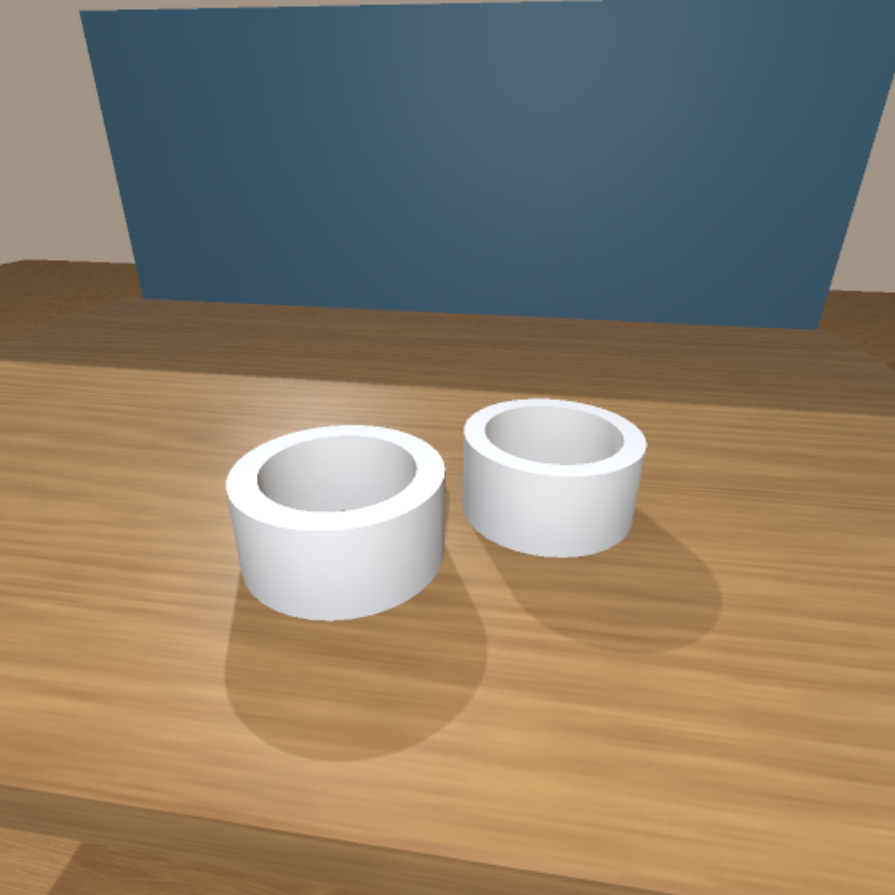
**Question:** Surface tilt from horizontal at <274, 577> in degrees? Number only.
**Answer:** 90

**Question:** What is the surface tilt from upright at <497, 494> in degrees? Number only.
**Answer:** 0

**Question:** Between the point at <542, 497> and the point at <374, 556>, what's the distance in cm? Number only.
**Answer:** 8.9

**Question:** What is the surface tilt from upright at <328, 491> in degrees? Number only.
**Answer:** 0

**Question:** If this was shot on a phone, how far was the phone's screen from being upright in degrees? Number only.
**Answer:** 27

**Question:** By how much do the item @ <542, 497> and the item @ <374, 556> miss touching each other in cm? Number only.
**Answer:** 1.9

